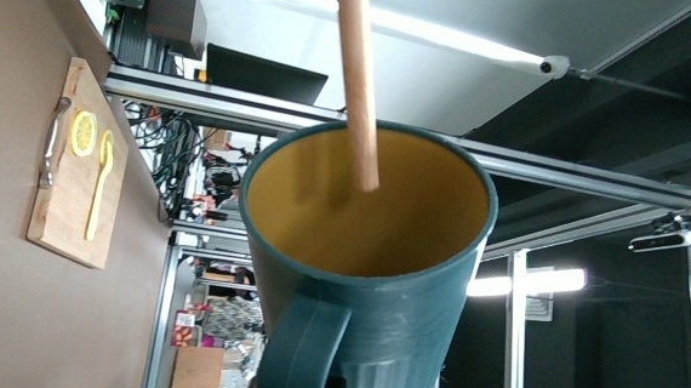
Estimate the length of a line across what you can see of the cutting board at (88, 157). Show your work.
True size ≈ 24.1 cm
Edges: (64, 255), (104, 97)
Apparent size = √((104 - 64)² + (255 - 97)²) = 163 px
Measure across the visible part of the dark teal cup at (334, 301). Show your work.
True size ≈ 6.3 cm
Edges: (263, 309), (466, 289)
Apparent size = √((466 - 263)² + (309 - 289)²) = 204 px
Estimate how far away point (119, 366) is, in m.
1.25
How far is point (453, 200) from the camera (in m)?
0.17
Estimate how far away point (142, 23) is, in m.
0.76
